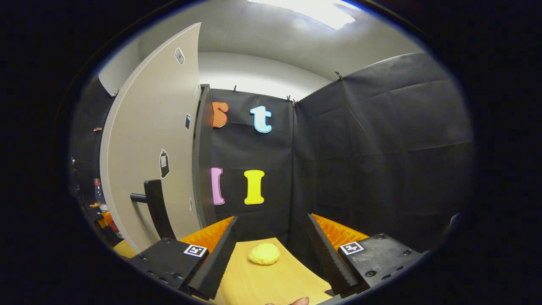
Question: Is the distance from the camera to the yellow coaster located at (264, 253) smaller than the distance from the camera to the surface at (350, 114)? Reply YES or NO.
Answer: YES

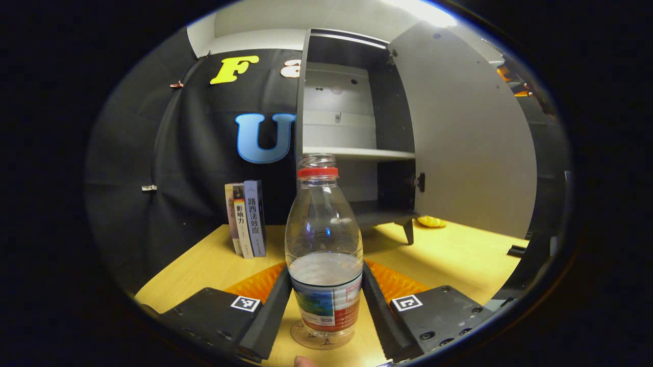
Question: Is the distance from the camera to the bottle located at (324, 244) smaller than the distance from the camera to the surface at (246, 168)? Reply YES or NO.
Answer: YES

